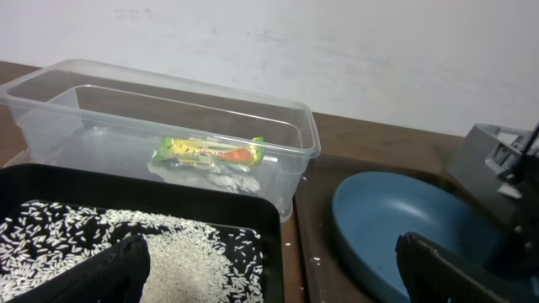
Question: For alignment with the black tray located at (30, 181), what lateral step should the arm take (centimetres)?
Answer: left by 23.9

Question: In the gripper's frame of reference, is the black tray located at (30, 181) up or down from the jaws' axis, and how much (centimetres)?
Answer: down by 7.3

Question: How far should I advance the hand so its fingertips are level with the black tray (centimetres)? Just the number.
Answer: 15.7

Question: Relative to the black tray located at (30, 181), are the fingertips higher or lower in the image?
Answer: lower

